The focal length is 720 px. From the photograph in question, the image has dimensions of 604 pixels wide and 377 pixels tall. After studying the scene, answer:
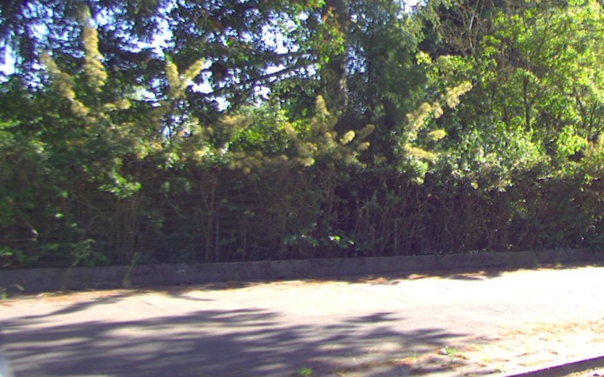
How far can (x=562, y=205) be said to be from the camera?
1278cm

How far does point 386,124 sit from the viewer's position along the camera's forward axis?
11.7 m

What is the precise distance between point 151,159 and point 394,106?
4.28m

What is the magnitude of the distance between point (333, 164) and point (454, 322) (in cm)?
408

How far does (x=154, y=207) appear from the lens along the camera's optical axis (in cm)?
1066

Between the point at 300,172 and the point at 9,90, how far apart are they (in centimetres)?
468

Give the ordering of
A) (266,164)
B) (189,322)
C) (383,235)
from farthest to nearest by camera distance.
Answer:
1. (383,235)
2. (266,164)
3. (189,322)

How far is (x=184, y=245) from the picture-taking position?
9317mm

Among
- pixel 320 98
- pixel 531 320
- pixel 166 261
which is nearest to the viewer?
pixel 531 320

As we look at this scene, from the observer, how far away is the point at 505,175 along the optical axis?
40.2 feet

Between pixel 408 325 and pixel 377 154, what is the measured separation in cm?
465

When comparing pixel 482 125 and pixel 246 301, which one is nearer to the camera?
pixel 246 301

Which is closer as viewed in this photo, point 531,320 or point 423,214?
point 531,320

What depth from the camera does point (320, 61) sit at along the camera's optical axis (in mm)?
12376

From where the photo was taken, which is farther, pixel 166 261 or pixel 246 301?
pixel 166 261

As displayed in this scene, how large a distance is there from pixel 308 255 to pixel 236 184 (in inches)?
55.0

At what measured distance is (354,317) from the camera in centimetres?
706

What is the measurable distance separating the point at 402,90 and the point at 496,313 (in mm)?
5433

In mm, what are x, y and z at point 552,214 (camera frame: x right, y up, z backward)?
(4715, -473, -13062)

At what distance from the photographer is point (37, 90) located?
10262 mm

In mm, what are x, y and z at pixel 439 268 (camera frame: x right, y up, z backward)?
(2121, -1198, -10969)

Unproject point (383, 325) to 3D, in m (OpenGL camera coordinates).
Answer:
(0.78, -1.26, -6.78)

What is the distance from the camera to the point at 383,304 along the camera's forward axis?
774 centimetres
